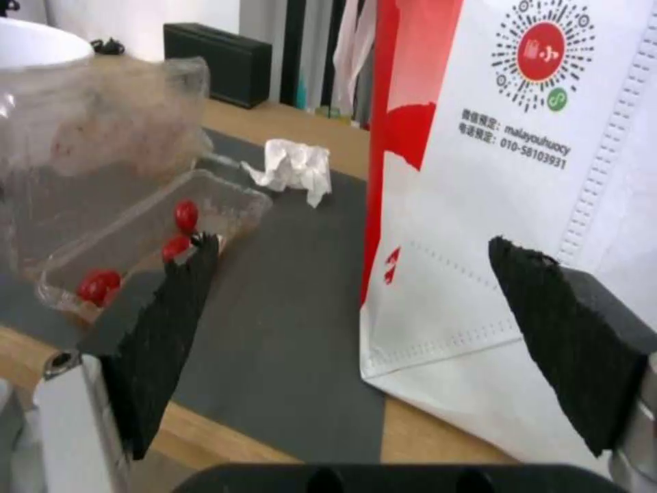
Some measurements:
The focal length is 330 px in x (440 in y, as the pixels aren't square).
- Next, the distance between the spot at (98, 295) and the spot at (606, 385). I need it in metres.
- 0.29 m.
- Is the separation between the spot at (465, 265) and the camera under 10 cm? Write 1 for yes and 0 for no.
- 0
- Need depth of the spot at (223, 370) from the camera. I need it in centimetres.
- 25 cm.
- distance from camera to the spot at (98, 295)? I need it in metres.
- 0.24 m.
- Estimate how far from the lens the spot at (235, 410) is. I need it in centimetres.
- 23 cm.
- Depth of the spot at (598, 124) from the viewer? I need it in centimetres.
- 17 cm.
